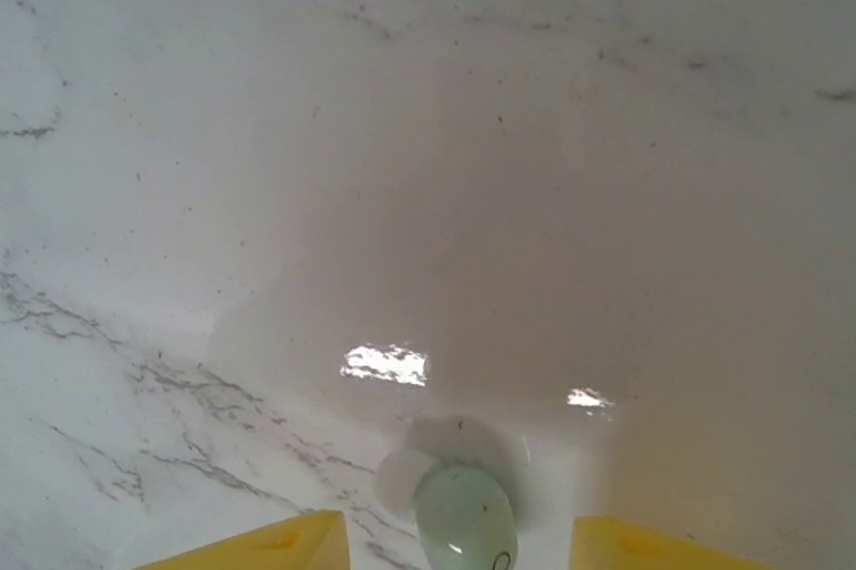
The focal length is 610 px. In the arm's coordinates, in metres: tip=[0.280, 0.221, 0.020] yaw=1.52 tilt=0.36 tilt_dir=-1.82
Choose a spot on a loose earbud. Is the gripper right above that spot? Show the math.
Loose earbud: pixel (464, 526)
Spot straight below the gripper: (462, 533)
Offset right in the picture ≈ 0.000 m
Offset up in the picture ≈ 0.001 m
Picture right, in the arm's axes = (cos(yaw), sin(yaw)) = (cos(1.52), sin(1.52)) = (0.051, 0.999)
Picture up, in the arm's axes = (-sin(yaw), cos(yaw)) = (-0.999, 0.051)
Move = offset right × picture right + offset up × picture up = 0.000 × (0.051, 0.999) + 0.001 × (-0.999, 0.051) = (-0.001, 0.000) m
Target = tip + move = (0.280, 0.221) + (-0.001, 0.000) = (0.279, 0.221) m
Length of the move = √((-0.001)² + 0.000²) = 0.001 m
Lined up (within 0.02 m)? 0.001 < 0.02, so yes
